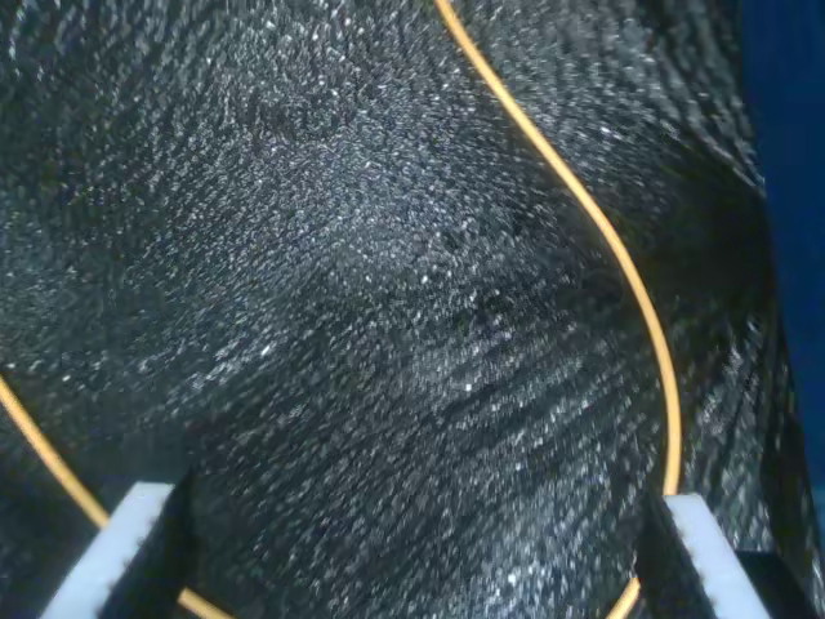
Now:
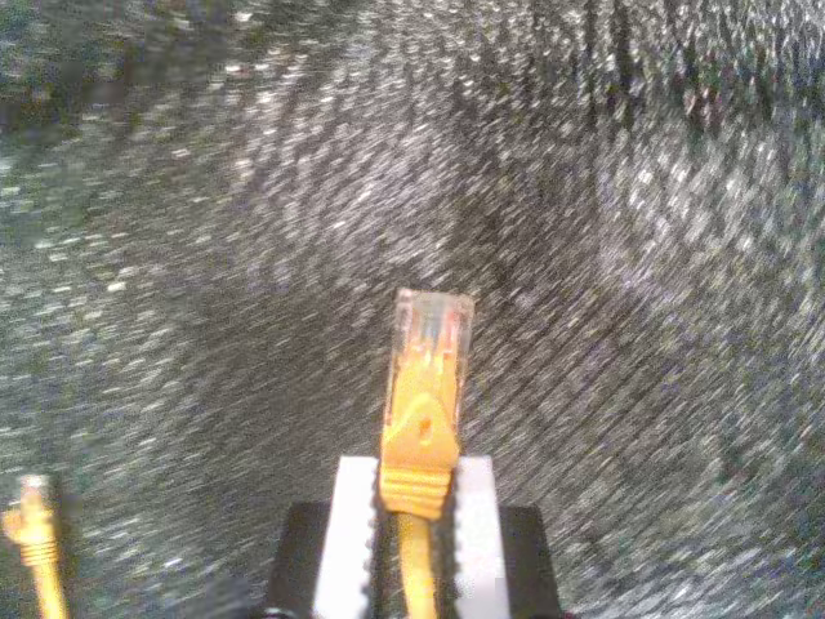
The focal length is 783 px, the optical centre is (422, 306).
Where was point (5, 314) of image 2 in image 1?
out of view
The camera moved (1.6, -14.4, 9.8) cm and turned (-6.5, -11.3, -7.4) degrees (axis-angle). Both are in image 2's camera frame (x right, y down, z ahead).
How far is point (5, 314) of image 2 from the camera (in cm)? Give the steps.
Same point in image 1: out of view, so can't triangulate
Depth by eye ≈ 34.3 cm
